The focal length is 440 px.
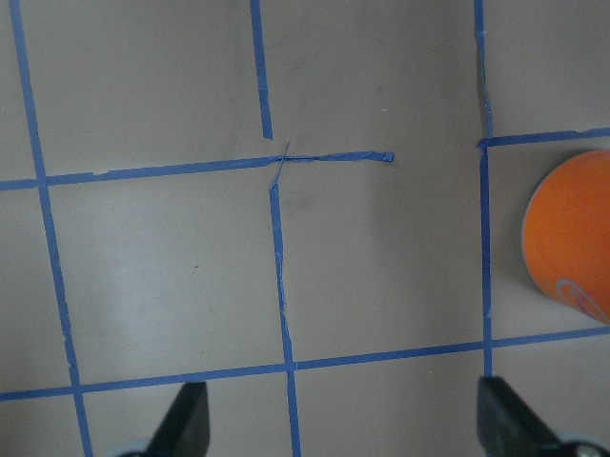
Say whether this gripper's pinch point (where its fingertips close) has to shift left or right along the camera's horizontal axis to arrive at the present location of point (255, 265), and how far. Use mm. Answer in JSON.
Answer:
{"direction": "left", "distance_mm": 69}

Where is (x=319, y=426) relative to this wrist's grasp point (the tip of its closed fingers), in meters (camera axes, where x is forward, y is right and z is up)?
(0.381, 0.004, -0.183)

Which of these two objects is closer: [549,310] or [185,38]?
[185,38]

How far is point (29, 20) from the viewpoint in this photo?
0.45 meters

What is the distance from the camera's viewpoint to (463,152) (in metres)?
0.50

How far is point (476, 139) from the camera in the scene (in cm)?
49.7

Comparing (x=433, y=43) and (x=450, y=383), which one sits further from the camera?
(x=450, y=383)

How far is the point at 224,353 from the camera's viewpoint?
51.9 cm

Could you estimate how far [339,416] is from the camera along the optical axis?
0.54 m

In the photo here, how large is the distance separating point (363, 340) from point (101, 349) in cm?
30.4

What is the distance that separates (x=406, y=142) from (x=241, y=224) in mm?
205

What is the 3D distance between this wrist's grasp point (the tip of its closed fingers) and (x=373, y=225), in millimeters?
357

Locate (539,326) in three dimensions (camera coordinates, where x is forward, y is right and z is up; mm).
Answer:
(540, 285, -118)

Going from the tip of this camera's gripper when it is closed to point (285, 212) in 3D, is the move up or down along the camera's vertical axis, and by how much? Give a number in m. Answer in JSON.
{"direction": "up", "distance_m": 0.077}

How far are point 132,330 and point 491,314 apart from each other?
0.42 meters

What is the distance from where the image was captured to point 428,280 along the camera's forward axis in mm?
521

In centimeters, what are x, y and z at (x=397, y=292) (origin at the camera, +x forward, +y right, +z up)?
(52.1, 10.8, -7.4)

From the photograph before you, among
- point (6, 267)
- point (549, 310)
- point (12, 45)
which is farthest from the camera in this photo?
point (549, 310)

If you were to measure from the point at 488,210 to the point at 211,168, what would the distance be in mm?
319

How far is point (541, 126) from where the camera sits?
500mm

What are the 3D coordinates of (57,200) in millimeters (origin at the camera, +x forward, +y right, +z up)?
(478, -269, 32)

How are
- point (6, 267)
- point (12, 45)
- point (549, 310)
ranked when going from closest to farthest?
point (12, 45), point (6, 267), point (549, 310)

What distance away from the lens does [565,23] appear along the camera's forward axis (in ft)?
1.58

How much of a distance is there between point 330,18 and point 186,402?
43.8 cm

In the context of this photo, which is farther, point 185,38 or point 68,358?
point 68,358

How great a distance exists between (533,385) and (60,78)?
2.135 ft

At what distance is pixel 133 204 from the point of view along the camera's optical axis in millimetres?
484
